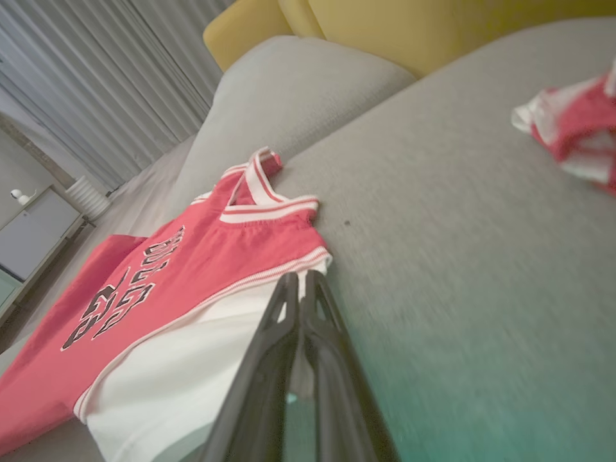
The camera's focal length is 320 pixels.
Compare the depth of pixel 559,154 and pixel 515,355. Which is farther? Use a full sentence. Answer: Comparing how far pixel 559,154 and pixel 515,355 are from the camera, the farther is pixel 559,154.
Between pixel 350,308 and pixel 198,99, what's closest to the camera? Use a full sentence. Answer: In this photo, of pixel 350,308 and pixel 198,99, the one closer to the camera is pixel 350,308.
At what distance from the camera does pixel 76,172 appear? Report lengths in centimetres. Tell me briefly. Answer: Looking through the camera, pixel 76,172 is about 319.8 centimetres away.
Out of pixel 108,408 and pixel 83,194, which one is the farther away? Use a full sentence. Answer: Between pixel 108,408 and pixel 83,194, the more distant from the lens is pixel 83,194.
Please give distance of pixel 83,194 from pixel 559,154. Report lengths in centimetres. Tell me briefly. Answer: The estimated distance from pixel 559,154 to pixel 83,194 is 358.1 centimetres.
